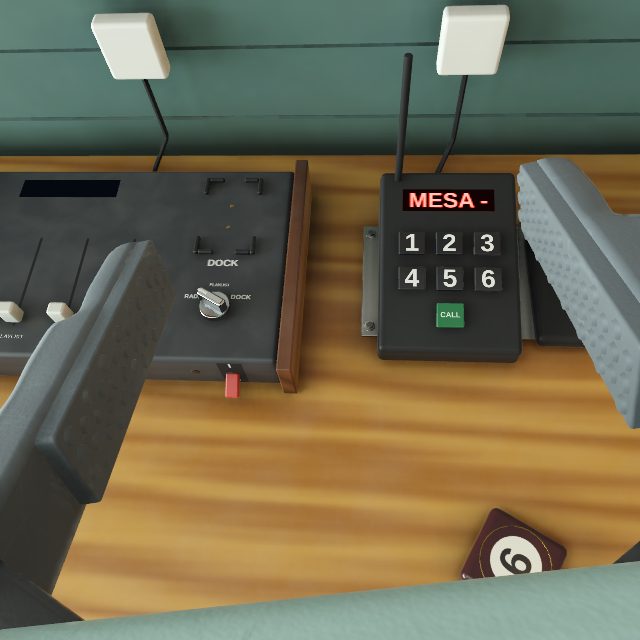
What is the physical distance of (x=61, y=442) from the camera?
8.8cm

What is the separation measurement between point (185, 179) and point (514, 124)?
419 millimetres

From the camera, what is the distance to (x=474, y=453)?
1.956 ft

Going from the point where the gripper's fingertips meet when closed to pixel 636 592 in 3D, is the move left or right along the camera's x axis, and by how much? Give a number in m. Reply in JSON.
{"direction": "right", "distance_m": 0.017}

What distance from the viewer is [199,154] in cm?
83.5

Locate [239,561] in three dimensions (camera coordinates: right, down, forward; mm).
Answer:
(-76, 229, 563)

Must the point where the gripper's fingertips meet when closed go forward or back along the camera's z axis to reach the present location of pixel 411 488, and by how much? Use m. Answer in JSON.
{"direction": "forward", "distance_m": 0.451}

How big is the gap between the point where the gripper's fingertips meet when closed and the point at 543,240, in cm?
4.5

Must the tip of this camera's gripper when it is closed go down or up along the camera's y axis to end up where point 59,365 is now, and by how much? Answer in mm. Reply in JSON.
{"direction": "down", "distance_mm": 27}

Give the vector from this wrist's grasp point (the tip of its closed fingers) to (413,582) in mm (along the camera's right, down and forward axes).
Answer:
(83, 261, 412)

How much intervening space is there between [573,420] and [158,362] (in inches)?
16.84

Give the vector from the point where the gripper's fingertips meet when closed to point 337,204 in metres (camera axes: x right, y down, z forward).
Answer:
(0.019, -0.127, 0.618)

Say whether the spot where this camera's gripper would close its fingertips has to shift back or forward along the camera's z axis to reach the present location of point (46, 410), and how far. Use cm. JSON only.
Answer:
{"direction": "back", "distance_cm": 4.2}

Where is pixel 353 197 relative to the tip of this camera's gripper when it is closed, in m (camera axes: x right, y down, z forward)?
(0.039, -0.136, 0.621)

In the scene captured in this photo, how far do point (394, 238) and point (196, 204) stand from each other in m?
0.233

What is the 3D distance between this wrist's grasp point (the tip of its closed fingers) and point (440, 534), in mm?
497

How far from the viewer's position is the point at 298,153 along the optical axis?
2.699 ft

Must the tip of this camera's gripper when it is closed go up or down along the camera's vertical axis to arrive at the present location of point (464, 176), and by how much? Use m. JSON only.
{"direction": "up", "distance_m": 0.140}

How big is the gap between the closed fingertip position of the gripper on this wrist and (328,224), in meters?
0.612

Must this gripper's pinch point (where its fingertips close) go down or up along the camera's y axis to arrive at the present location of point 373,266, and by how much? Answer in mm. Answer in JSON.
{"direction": "up", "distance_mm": 44}
